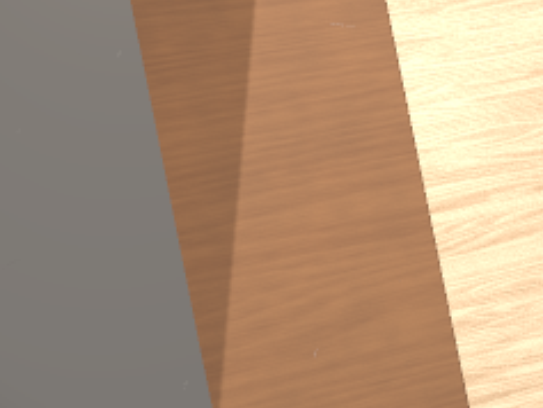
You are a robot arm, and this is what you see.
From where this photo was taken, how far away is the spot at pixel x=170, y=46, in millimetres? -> Roughly 392 mm
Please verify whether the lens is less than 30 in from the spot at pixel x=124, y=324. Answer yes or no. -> Yes
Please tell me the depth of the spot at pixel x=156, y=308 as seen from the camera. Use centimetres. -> Roughly 37.9 cm
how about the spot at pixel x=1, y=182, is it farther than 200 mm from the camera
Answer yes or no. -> Yes
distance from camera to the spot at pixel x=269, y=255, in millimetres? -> Roughly 395 mm
